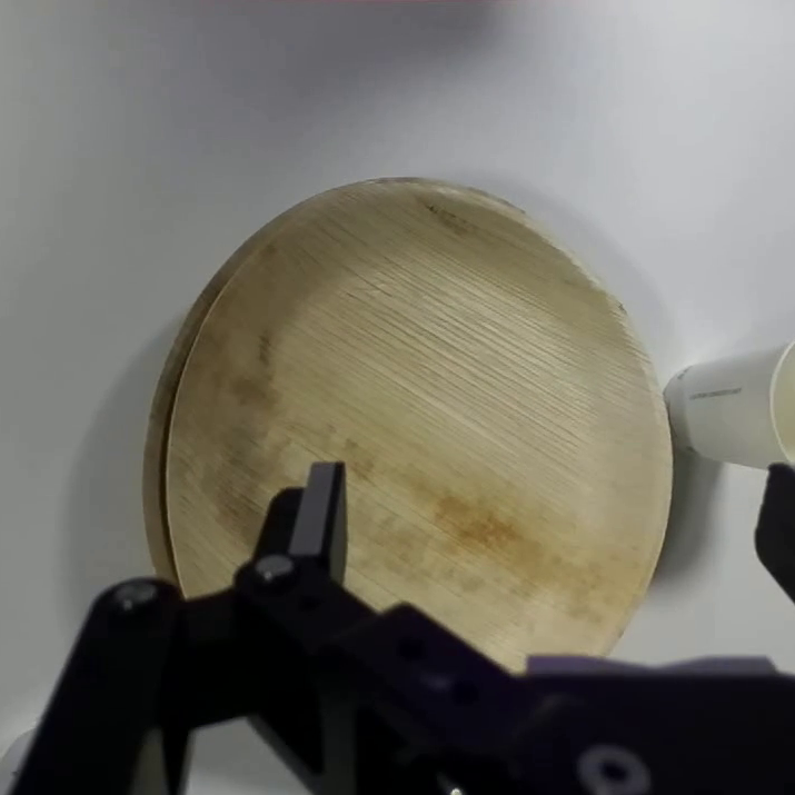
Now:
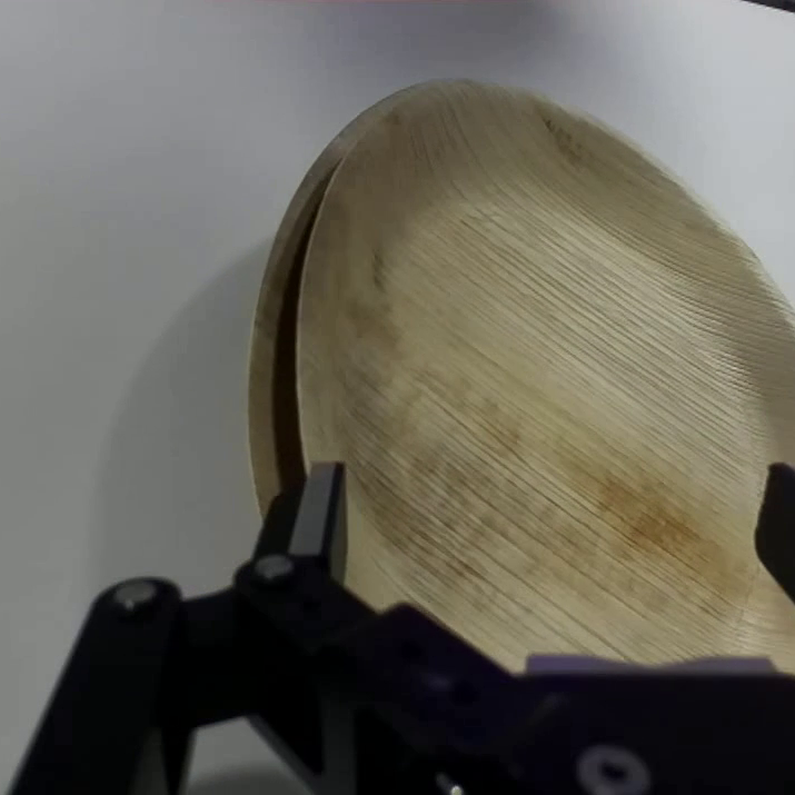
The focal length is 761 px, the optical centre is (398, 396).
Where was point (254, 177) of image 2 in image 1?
[193, 242]
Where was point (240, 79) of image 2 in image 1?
[188, 154]
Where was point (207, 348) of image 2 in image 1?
[147, 386]
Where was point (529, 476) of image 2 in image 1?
[376, 495]
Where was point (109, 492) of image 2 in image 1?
[73, 491]
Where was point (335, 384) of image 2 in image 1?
[216, 443]
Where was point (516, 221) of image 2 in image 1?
[401, 285]
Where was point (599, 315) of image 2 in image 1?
[468, 360]
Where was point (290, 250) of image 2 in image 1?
[175, 365]
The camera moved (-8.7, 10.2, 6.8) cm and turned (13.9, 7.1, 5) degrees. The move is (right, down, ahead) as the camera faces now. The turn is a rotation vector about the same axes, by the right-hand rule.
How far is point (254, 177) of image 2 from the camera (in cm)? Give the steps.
Match in image 1: (193, 242)
Lens distortion: small
Corrected for the turn = (193, 242) rotated by (-13.9, -7.1, -5) degrees = (87, 449)
Parallax in y = 449 - 177 = 272 px
Pixels from centre = 449 - 396 = 53 px
Depth = (focal length · move down - pixels from centre · move ahead) / parallax = (761 · 10.2 - 53 · 6.8) / 272 = (7762.2 - 360.4) / 272 = 7401.8 / 272 = 27.2 cm
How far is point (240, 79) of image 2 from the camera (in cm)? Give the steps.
Match in image 1: (188, 154)
Lens distortion: small
Corrected for the turn = (188, 154) rotated by (-13.9, -7.1, -5) degrees = (81, 363)
Parallax in y = 363 - 79 = 284 px
Pixels from centre = 363 - 396 = -33 px
Depth = (focal length · move down - pixels from centre · move ahead) / parallax = (761 · 10.2 - (-33) · 6.8) / 284 = (7762.2 - (-224.4)) / 284 = 7986.6 / 284 = 28.1 cm
